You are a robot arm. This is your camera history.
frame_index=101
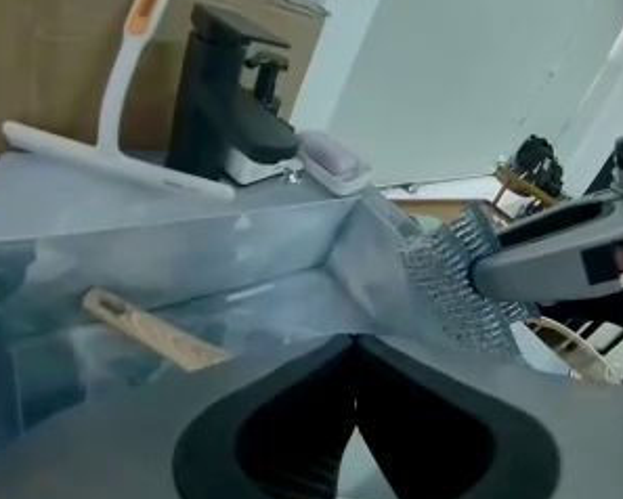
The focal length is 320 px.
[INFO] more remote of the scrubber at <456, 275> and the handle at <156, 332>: the handle
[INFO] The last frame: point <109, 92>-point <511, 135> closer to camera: point <109, 92>
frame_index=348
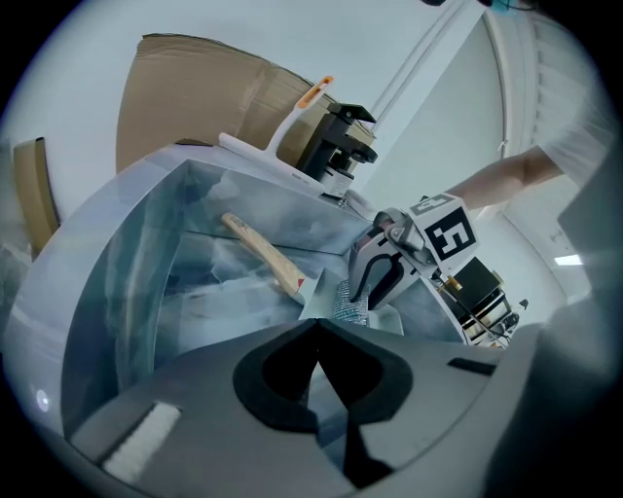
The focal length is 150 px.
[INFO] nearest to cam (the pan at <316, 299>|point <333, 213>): the pan at <316, 299>
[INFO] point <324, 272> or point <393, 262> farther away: point <324, 272>
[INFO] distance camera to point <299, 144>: 29.9 centimeters
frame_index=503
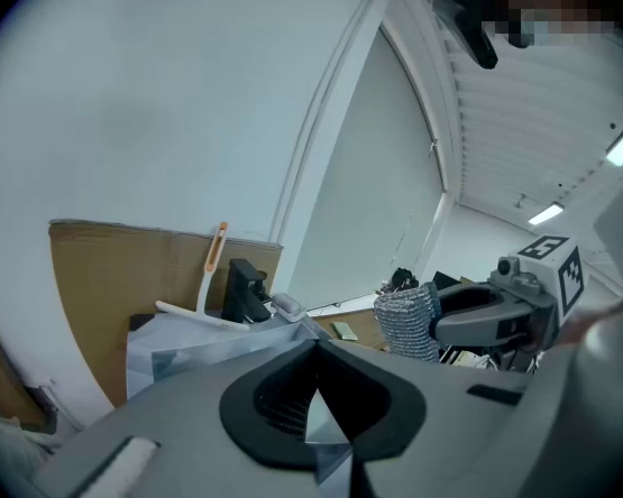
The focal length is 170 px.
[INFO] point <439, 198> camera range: 306.6 centimeters
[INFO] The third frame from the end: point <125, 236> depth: 25.4 centimeters
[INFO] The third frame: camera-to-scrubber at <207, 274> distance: 35.6 centimeters
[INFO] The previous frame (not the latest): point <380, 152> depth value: 38.5 centimeters
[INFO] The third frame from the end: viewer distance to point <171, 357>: 26.5 centimeters
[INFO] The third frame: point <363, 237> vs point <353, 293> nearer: point <363, 237>
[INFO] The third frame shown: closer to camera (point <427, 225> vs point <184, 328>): point <184, 328>
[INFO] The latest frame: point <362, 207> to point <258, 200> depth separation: 73.2 centimeters
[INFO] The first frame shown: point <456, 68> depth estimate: 96.5 centimeters
